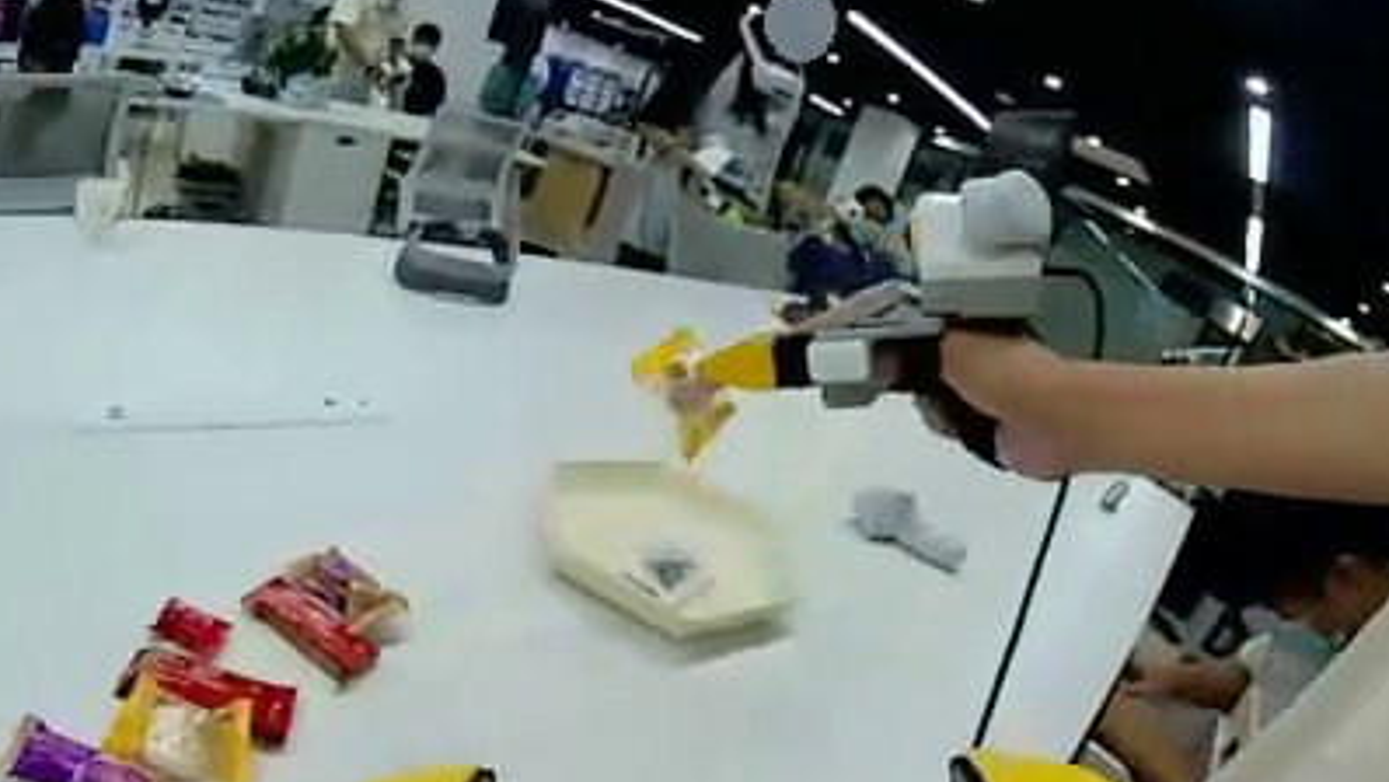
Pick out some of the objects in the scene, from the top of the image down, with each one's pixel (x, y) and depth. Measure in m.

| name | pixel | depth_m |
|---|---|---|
| gray plastic object | [458, 197] | 2.879 |
| white cup | [99, 200] | 0.641 |
| white office chair | [703, 246] | 1.754 |
| gray plastic object | [881, 514] | 0.733 |
| cream octagonal tray | [668, 549] | 0.573 |
| red candy wrapper | [301, 616] | 0.348 |
| red candy wrapper | [179, 623] | 0.302 |
| red candy wrapper | [190, 679] | 0.274 |

